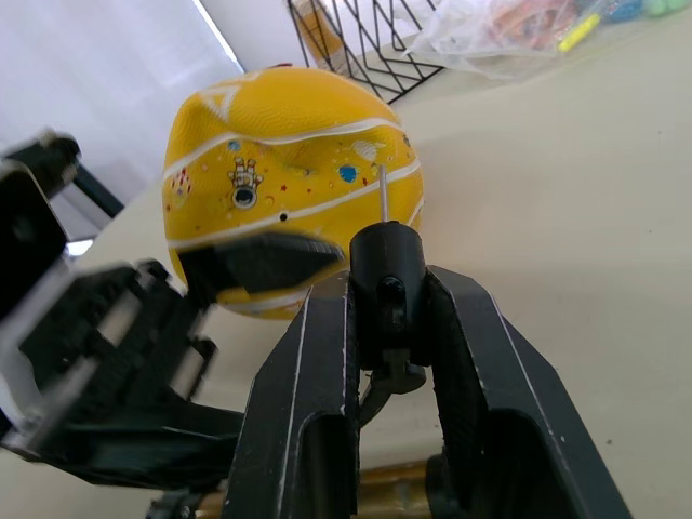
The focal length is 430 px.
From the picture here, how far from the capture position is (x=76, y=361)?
13.7cm

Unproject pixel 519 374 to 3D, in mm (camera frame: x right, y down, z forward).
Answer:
(26, 18, 64)

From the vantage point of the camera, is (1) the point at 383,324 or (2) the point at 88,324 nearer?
(1) the point at 383,324

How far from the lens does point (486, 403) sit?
2.37 inches

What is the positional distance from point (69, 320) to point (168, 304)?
33 millimetres

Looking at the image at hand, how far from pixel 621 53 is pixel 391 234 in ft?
1.233

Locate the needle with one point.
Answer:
(383, 193)

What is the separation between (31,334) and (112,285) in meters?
0.028

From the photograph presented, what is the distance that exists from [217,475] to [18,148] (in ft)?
0.446

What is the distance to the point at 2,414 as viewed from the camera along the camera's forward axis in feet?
0.447

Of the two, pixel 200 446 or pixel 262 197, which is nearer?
pixel 200 446

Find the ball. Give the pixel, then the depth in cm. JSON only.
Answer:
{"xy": [292, 162], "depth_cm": 25.9}

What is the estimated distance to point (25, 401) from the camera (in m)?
0.136

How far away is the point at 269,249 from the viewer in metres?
0.163

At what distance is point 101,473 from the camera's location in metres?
0.127

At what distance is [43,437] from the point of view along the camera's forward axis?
0.404 feet

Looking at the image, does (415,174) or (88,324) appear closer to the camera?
(88,324)

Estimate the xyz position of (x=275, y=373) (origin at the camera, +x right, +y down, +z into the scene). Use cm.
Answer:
(-1.1, 1.8, 6.6)

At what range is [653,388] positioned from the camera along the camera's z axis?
0.564ft
